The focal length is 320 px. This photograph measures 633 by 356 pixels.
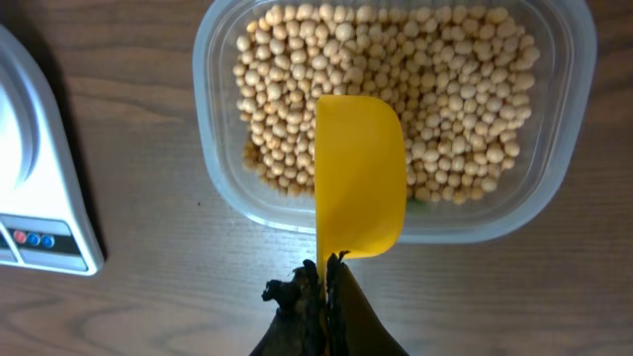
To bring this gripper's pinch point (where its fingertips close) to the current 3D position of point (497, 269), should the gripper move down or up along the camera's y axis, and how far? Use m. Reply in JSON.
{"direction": "down", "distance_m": 0.033}

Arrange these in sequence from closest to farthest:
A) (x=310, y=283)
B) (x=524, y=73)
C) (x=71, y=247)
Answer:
(x=310, y=283) < (x=524, y=73) < (x=71, y=247)

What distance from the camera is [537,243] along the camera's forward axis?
8.70 inches

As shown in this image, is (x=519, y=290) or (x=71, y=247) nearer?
(x=519, y=290)

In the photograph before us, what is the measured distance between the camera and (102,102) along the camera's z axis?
237mm

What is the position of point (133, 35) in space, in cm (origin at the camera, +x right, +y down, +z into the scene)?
(-12.2, -9.6, 21.6)

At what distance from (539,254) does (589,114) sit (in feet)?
0.323

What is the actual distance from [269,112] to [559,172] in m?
0.132

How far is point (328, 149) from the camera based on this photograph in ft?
0.358

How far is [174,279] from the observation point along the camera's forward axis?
287mm

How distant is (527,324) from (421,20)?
0.785 ft

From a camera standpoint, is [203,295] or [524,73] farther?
[203,295]

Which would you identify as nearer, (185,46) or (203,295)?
(185,46)

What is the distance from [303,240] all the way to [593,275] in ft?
0.679

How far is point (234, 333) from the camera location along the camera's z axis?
29.9 cm

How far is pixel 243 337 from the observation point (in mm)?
299

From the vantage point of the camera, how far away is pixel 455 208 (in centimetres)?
16.0

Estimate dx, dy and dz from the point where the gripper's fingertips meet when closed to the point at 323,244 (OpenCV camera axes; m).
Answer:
(0.004, -0.013, 0.009)

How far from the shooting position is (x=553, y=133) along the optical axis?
0.433 ft

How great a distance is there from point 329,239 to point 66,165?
24.1 centimetres

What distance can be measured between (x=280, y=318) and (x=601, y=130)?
22.5 centimetres

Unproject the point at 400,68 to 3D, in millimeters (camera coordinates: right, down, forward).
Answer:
(42, -53, 157)

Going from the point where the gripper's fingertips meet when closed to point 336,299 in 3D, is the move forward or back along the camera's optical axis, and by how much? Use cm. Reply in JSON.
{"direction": "back", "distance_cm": 2.3}

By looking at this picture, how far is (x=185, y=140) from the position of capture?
0.779ft

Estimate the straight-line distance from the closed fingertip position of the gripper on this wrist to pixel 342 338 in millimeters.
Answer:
35

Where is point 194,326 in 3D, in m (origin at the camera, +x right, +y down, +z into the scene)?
(-0.114, 0.144, 0.305)

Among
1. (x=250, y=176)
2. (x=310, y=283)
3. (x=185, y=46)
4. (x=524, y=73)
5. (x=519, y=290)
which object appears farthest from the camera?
(x=519, y=290)
